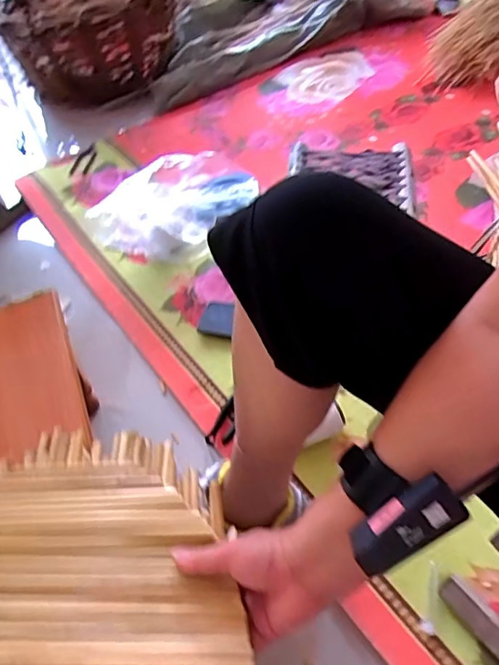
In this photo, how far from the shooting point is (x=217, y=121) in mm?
1283

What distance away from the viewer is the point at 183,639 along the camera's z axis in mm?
392

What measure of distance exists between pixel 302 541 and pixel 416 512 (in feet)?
0.34

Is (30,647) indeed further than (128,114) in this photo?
No

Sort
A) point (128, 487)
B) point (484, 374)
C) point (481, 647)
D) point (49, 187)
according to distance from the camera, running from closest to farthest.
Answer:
point (484, 374), point (128, 487), point (481, 647), point (49, 187)

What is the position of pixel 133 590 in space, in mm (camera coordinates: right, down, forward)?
(-95, 212, 414)

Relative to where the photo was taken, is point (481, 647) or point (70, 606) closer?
point (70, 606)

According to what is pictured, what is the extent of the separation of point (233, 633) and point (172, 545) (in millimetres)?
84

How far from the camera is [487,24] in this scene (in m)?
1.33

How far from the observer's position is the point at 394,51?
1.48 metres

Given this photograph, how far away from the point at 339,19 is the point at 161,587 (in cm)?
169.4

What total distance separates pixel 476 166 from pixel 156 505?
0.93m

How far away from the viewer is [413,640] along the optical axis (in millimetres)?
578

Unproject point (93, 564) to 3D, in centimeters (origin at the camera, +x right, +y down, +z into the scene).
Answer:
(-13.2, 19.7, 42.8)

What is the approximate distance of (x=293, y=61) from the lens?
4.804 feet

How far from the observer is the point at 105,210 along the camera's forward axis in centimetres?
92.1

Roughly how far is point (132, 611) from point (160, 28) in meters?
1.43

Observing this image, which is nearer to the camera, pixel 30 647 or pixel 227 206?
pixel 30 647

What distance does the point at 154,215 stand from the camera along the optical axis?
3.343ft

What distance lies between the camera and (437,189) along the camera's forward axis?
1.10 metres

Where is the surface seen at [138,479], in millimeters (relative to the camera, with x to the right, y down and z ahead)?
(-103, 137, 470)

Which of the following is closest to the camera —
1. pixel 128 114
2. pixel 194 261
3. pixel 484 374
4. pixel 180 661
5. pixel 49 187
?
pixel 484 374

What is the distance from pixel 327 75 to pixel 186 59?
1.322ft
